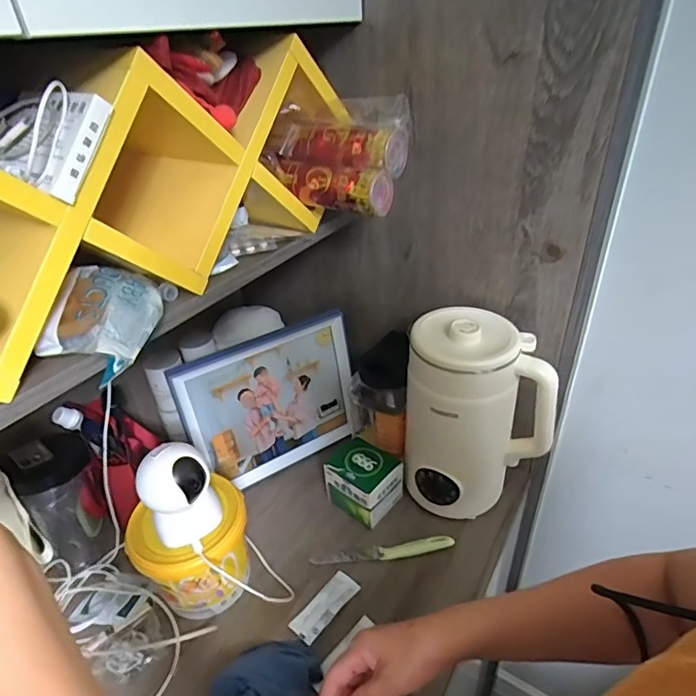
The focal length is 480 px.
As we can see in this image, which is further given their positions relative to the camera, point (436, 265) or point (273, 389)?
point (273, 389)

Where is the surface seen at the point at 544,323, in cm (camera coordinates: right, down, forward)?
(25.3, -3.2, 61.2)

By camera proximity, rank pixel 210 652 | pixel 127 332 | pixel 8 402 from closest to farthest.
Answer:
1. pixel 8 402
2. pixel 127 332
3. pixel 210 652

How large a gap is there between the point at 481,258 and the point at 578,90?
206mm

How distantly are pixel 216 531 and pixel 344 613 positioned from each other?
7.42 inches

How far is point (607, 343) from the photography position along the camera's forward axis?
65.4 centimetres

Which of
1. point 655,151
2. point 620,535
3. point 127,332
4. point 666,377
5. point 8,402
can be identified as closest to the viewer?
point 8,402

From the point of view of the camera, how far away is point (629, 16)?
16.12 inches

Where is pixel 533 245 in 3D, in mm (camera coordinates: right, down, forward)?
(220, -121, 566)

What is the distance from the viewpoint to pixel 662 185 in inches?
19.11

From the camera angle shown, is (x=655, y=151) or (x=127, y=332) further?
(x=655, y=151)

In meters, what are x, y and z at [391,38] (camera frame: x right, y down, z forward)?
(0.048, -0.346, 0.532)

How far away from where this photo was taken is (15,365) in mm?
343

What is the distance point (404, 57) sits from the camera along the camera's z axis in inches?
21.21

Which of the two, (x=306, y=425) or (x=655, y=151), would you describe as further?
(x=306, y=425)

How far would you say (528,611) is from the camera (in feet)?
1.325

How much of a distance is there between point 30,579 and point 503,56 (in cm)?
58.1

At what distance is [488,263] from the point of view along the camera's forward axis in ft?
1.986

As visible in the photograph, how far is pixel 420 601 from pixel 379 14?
0.701 m

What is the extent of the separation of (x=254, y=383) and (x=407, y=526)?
0.302 m

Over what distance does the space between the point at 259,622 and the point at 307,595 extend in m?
0.064

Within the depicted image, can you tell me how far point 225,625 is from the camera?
23.07 inches

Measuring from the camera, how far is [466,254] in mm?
612
